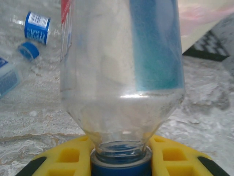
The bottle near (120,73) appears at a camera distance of 6 centimetres.
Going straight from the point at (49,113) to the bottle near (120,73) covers 24 centimetres.
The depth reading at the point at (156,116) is 6 centimetres.
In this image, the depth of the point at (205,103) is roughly 45 centimetres.
